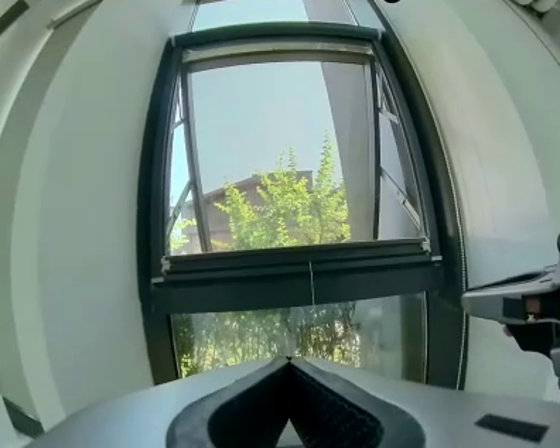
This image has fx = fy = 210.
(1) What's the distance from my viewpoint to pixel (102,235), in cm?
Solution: 32.9 cm
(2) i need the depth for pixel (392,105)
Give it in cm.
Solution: 58.5 cm
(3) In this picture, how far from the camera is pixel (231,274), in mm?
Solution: 450 mm
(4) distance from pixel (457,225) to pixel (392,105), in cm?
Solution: 41.1 cm
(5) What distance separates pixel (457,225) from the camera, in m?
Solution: 0.425 m
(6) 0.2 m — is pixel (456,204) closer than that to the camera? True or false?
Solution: false
